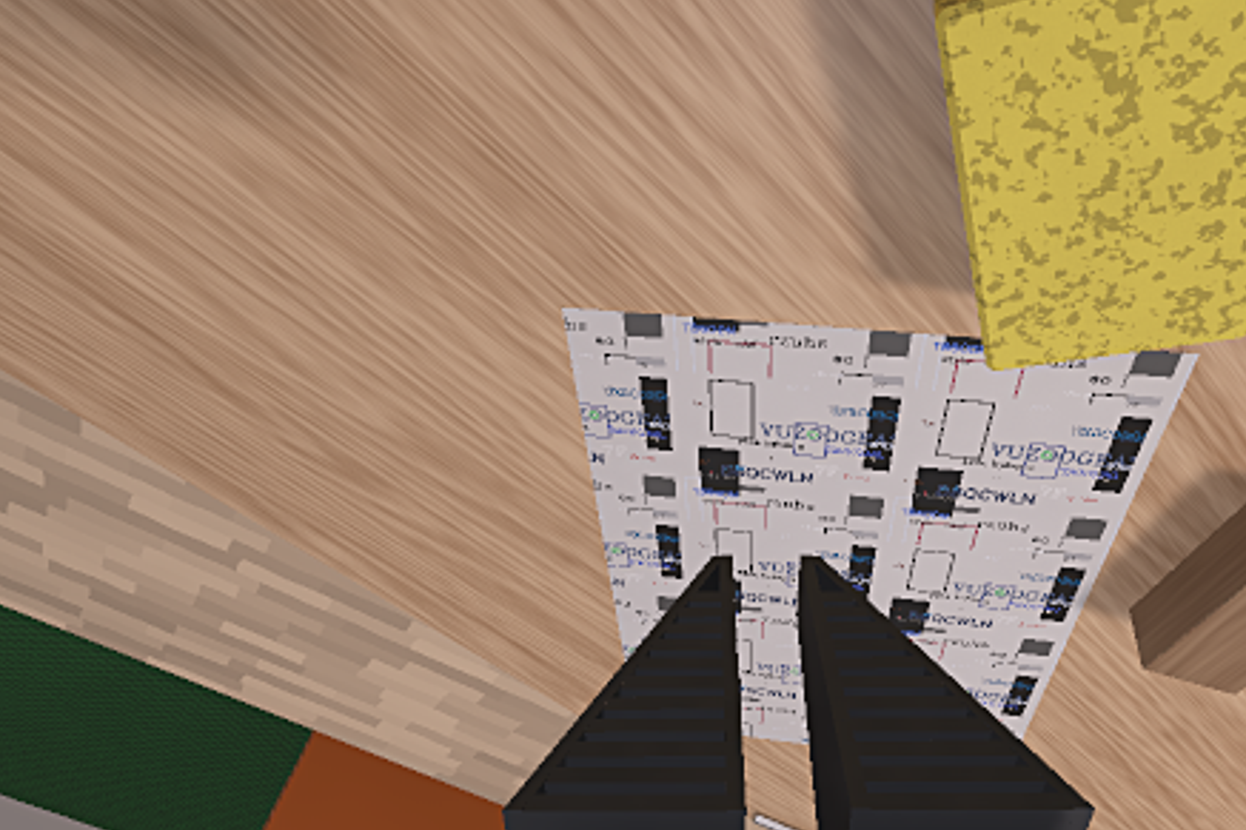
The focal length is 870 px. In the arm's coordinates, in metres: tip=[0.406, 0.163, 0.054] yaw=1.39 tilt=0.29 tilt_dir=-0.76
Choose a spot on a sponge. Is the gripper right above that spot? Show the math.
Sponge: at (1116, 121)
Where the gripper would land: (819, 179)
Offset right in the image ≈ 0.065 m
Offset up in the image ≈ 0.039 m
Image right, in the arm's axes = (cos(yaw), sin(yaw)) = (cos(1.39), sin(1.39)) = (0.180, 0.984)
Image up, in the arm's axes = (-sin(yaw), cos(yaw)) = (-0.984, 0.180)
Move = offset right × image right + offset up × image up = 0.065 × (0.180, 0.984) + 0.039 × (-0.984, 0.180) = (-0.027, 0.071) m
Goal = tip + move = (0.406, 0.163) + (-0.027, 0.071) = (0.379, 0.234) m
Distance to move = √((-0.027)² + 0.071²) = 0.076 m
Lined up (within 0.02 m)? 0.076 ≥ 0.02, so no
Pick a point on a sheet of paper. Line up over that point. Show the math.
Sheet of paper: at (862, 486)
Where the gripper would land: (819, 179)
Offset right in the image ≈ 0.029 m
Offset up in the image ≈ -0.130 m
Image right, in the arm's axes = (cos(yaw), sin(yaw)) = (cos(1.39), sin(1.39)) = (0.180, 0.984)
Image up, in the arm's axes = (-sin(yaw), cos(yaw)) = (-0.984, 0.180)
Move = offset right × image right + offset up × image up = 0.029 × (0.180, 0.984) + (-0.130) × (-0.984, 0.180) = (0.133, 0.005) m
Goal = tip + move = (0.406, 0.163) + (0.133, 0.005) = (0.539, 0.168) m
Distance to move = √(0.133² + 0.005²) = 0.133 m
Lined up already (within 0.02 m)? 0.133 ≥ 0.02, so no
